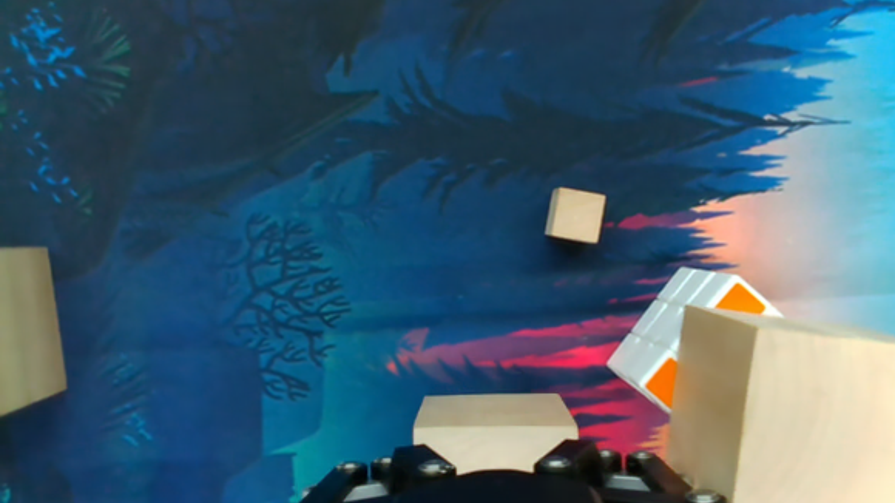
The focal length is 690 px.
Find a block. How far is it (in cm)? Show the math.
Position in the image: (494, 432)
Endpoints: (412, 435), (577, 430)
Apparent size = √((577 − 412)² + (435 − 430)²) = 165 px
True size ≈ 5.8 cm
Distance from the camera = focal length × true size / apparent size = 690 × 5.8 / 165 = 24.3 cm
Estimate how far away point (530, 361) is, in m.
0.308
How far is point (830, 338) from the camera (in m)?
0.197
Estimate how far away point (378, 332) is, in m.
0.303
